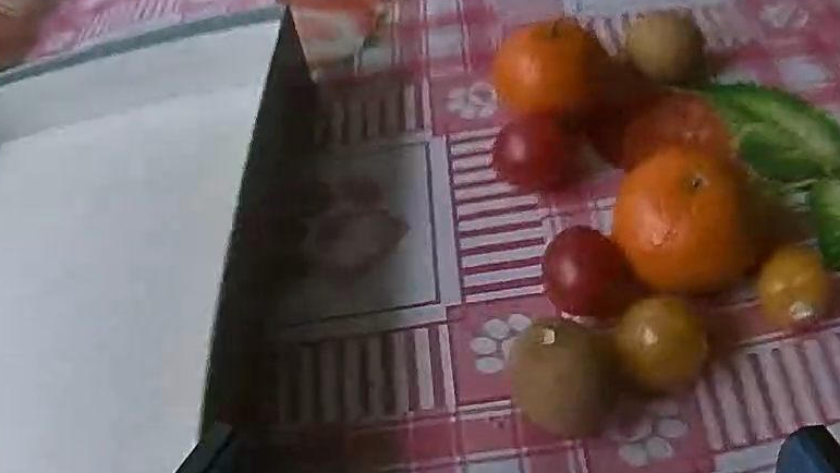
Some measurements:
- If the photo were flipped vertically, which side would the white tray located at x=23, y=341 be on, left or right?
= left
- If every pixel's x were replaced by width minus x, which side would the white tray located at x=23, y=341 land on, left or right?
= right
